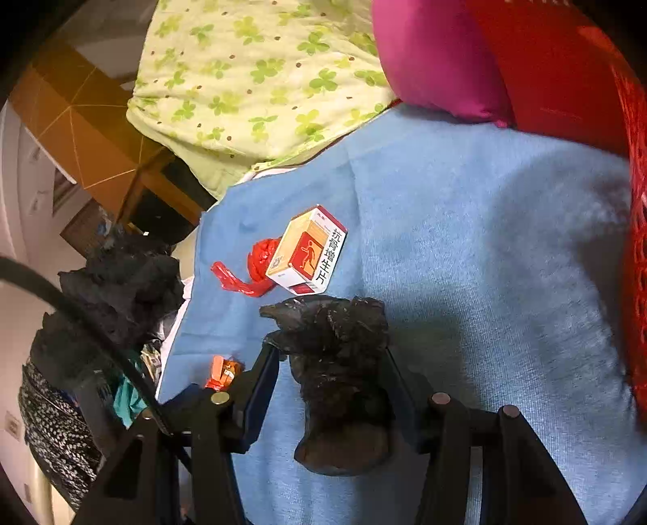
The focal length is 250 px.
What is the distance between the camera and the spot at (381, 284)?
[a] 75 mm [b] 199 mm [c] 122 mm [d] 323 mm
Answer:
[b]
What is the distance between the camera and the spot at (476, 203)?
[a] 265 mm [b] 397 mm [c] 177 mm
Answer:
[c]
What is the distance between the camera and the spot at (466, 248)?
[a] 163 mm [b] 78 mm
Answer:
[a]
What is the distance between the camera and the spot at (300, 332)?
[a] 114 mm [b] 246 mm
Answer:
[a]
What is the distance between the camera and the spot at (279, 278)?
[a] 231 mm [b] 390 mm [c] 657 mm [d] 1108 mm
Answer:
[a]
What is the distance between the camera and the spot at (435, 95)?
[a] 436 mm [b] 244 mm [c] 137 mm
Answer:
[b]
